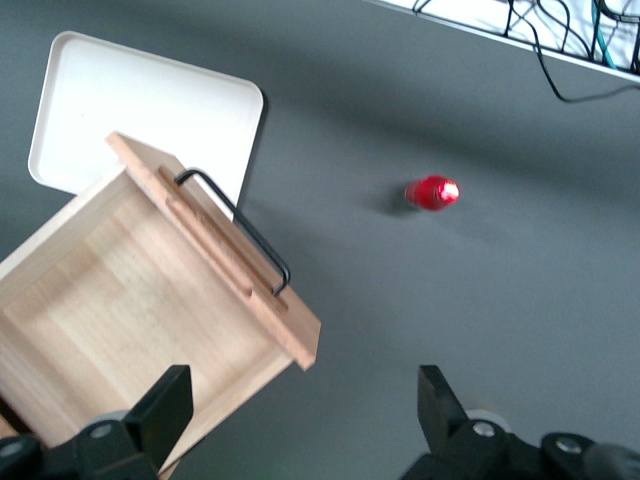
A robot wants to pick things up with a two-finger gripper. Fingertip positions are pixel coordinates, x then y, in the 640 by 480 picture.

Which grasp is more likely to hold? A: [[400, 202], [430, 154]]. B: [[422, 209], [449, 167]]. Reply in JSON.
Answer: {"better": "B", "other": "misses"}

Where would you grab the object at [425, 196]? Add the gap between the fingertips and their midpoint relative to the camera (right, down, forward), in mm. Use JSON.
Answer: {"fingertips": [[419, 175], [459, 215]], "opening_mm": 75, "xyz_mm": [152, -60, 509]}

